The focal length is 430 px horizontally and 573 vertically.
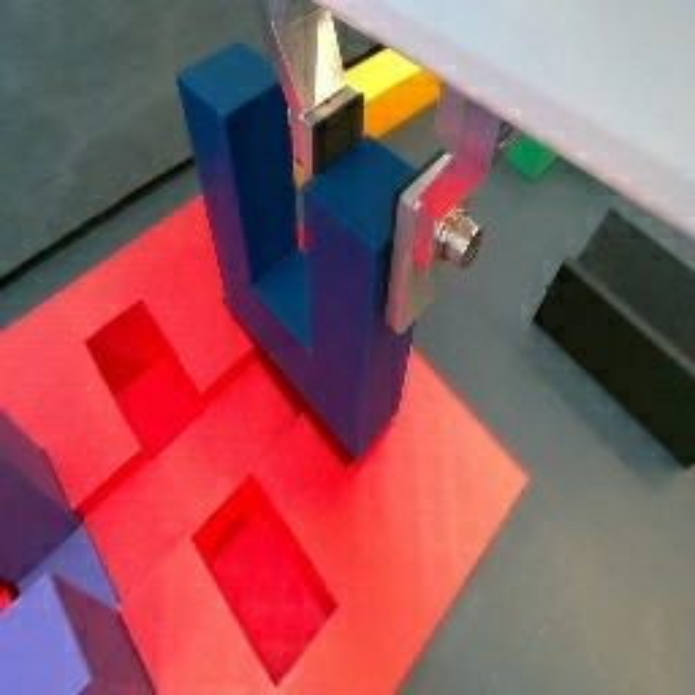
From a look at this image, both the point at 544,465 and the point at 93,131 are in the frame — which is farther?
the point at 93,131

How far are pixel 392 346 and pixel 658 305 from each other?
259 mm

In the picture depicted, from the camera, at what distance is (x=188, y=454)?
0.213m

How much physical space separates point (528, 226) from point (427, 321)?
0.411 ft

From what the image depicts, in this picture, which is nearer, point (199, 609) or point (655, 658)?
point (199, 609)

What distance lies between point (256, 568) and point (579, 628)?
17.6 cm

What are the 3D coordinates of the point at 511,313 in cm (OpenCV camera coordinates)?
(13.0, -2.1, 31.9)

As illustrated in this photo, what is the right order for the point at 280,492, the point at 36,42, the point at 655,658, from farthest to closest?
1. the point at 36,42
2. the point at 655,658
3. the point at 280,492

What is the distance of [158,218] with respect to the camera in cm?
34.1

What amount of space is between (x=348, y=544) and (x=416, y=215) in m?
0.122

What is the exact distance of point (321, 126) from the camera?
0.127m

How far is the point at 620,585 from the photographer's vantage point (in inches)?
9.42

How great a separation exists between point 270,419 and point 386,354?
0.284 feet

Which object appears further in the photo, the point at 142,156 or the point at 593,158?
the point at 142,156

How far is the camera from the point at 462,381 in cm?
29.1

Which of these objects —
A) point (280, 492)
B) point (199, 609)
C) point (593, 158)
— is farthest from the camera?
point (280, 492)

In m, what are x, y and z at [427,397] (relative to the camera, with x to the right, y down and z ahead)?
(0.046, 0.019, 0.223)

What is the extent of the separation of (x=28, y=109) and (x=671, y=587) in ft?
1.561

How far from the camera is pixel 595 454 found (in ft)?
0.897

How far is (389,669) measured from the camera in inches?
6.68

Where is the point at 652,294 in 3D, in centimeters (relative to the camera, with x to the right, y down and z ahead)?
(23.0, -3.1, 30.9)

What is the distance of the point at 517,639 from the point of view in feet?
0.738

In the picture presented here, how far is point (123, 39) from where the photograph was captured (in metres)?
0.329
